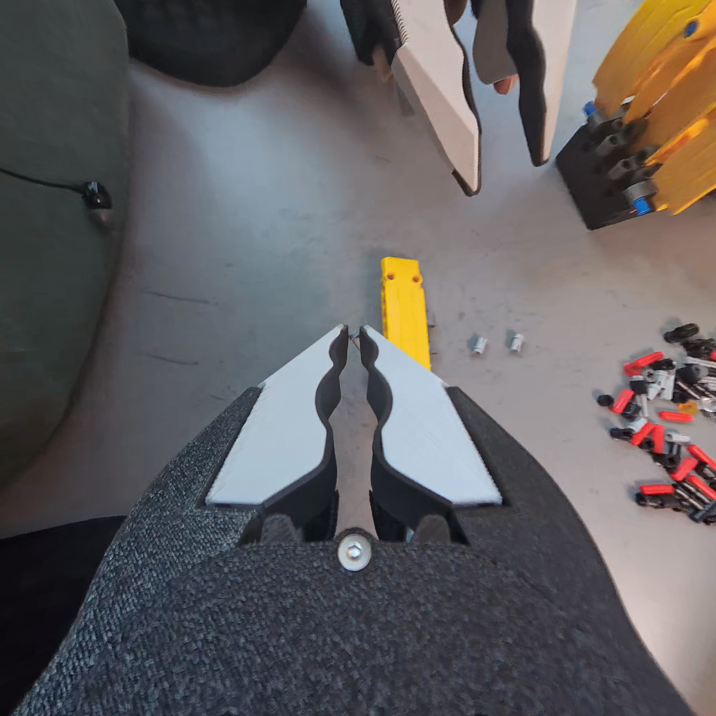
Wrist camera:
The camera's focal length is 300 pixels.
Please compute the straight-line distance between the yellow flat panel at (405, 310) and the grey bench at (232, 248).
About 113 millimeters.
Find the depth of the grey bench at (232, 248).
About 186 millimeters.
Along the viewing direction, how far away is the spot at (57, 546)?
About 141 millimeters.
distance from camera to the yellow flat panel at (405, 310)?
About 170 millimeters.
